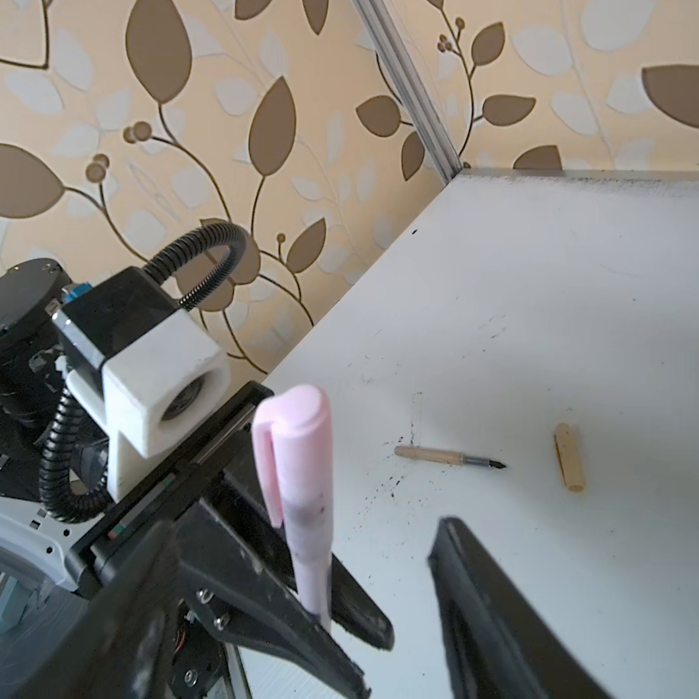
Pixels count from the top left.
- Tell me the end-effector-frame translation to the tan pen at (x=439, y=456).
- 14.3 cm right, 26.7 cm down, 28.2 cm forward
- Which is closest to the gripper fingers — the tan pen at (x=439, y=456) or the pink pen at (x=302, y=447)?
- the pink pen
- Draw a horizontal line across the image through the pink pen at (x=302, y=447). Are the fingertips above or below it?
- below
